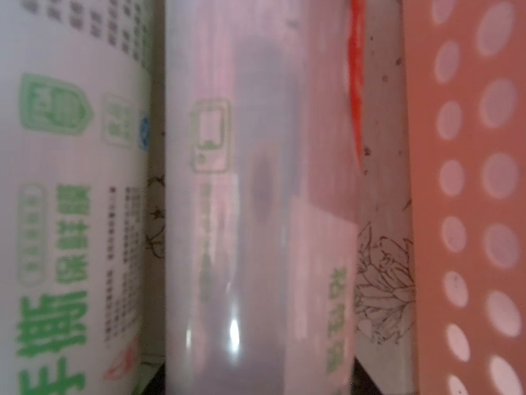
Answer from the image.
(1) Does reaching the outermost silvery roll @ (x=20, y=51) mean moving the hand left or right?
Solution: Left.
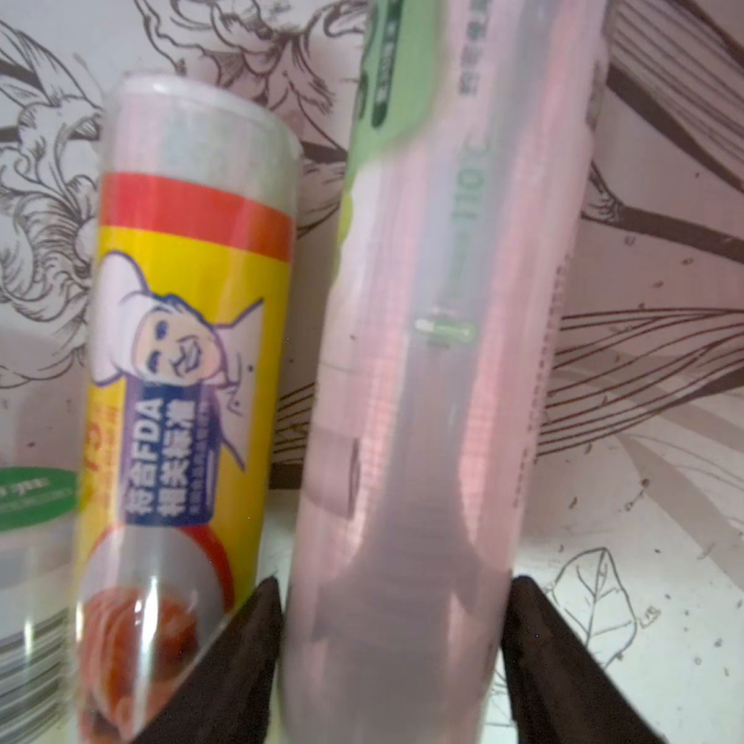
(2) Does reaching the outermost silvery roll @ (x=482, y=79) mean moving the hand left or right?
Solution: Right.
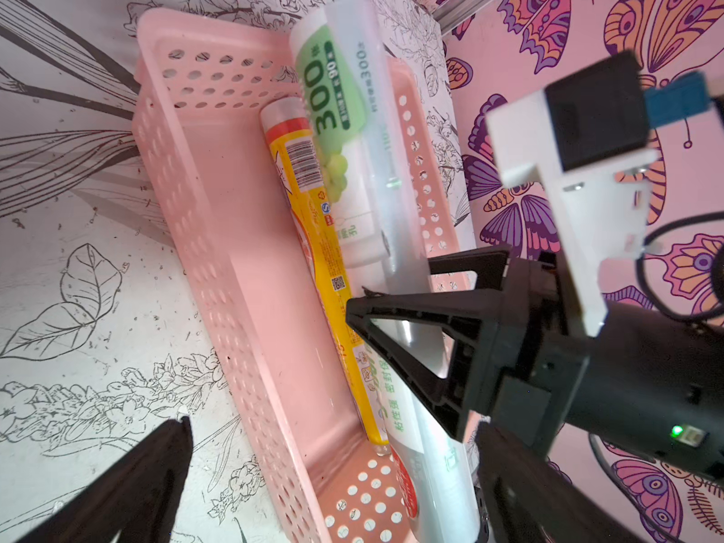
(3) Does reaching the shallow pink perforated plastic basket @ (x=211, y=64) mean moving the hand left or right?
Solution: Left.
